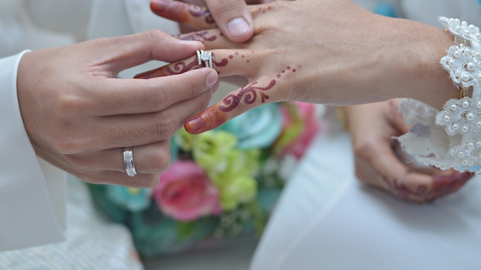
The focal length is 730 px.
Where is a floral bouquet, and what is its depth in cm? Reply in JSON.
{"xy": [214, 181], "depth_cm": 51.5}
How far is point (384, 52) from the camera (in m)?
0.351
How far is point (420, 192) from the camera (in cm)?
40.2
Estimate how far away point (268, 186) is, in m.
0.553
